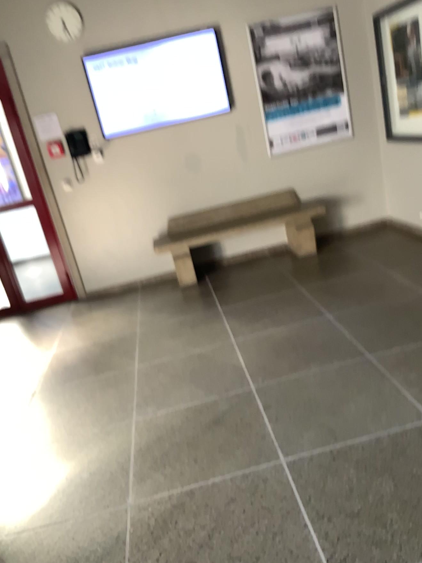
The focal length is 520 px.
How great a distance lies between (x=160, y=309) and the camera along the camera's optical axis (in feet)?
14.7

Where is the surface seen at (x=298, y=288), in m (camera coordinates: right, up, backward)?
(0.71, -0.05, -4.18)

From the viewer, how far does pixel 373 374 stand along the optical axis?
2706 millimetres

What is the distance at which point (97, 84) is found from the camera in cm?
477

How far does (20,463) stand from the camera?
267cm

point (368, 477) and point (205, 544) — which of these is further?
point (368, 477)

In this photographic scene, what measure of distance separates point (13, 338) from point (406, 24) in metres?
4.28

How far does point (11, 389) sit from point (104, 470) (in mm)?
1432

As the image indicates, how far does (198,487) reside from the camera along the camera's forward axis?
2191 mm

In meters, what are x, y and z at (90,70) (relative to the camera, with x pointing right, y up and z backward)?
(-1.10, 1.92, -4.73)

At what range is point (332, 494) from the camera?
197 centimetres

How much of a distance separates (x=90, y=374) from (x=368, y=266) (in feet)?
7.88

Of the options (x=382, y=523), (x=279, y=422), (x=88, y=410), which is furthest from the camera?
(x=88, y=410)

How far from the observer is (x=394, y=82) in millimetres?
4553

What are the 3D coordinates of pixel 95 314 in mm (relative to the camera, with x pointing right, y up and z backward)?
(-1067, -306, -4769)

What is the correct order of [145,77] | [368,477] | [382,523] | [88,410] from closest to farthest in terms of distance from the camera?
[382,523] → [368,477] → [88,410] → [145,77]

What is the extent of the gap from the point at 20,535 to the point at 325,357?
1792mm

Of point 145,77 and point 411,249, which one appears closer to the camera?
point 411,249

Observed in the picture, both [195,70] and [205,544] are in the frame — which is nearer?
[205,544]

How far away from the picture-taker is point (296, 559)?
1.74 m

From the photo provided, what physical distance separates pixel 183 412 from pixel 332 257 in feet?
8.36

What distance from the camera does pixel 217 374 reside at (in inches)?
122

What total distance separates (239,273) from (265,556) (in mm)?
3288
